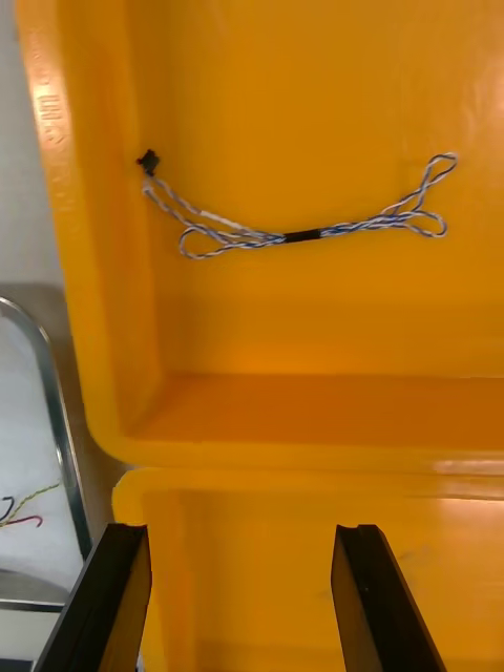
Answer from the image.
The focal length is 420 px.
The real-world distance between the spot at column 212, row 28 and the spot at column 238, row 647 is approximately 45.0 cm.
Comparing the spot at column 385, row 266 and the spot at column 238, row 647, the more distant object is the spot at column 238, row 647.
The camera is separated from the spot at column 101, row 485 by 30.6 cm.
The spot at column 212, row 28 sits 19.3 cm from the camera.
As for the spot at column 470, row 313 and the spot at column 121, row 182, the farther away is the spot at column 470, row 313.
